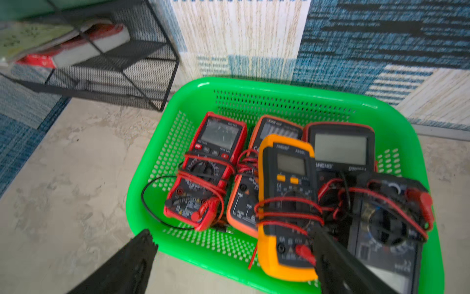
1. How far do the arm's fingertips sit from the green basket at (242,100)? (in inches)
10.3 in
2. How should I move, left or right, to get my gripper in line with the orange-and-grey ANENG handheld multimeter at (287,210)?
Right
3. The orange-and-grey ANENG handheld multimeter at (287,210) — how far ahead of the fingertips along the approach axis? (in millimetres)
64 mm
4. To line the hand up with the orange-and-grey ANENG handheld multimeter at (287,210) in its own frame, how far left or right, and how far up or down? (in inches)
2.3 in to the right / 1.8 in down
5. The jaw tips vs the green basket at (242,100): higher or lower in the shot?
Lower
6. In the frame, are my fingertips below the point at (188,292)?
No
